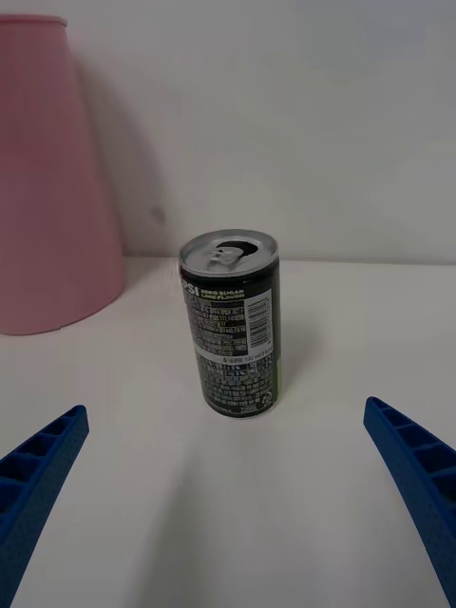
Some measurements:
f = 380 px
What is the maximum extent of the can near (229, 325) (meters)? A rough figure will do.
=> Approximately 0.11 m.
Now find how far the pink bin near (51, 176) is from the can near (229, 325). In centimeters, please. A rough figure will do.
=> Approximately 19 cm.
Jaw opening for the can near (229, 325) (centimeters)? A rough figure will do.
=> Approximately 5 cm.
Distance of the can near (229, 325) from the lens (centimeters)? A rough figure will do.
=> Approximately 19 cm.
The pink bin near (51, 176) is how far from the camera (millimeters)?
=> Approximately 280 mm.
